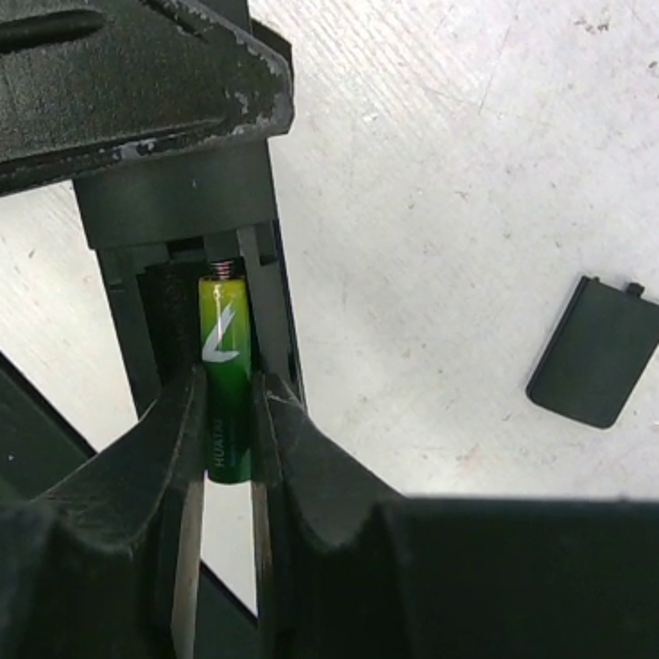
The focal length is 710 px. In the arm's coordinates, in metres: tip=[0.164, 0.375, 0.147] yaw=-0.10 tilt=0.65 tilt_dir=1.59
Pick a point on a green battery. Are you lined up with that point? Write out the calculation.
Green battery: pixel (222, 298)
Going straight down, the gripper lands at: (227, 385)
Offset right in the image: about -0.001 m
Offset up in the image: about 0.019 m
Image right, in the arm's axes = (cos(yaw), sin(yaw)) = (cos(-0.10), sin(-0.10)) = (0.995, -0.100)
Image up, in the arm's axes = (-sin(yaw), cos(yaw)) = (0.100, 0.995)
Move = offset right * image right + offset up * image up = -0.001 * (0.995, -0.100) + 0.019 * (0.100, 0.995) = (0.001, 0.019) m
Goal = tip + move = (0.164, 0.375) + (0.001, 0.019) = (0.165, 0.394) m
Distance to move = sqrt(0.001^2 + 0.019^2) = 0.019 m
Lined up (within 0.02 m)? 0.019 < 0.02, so yes
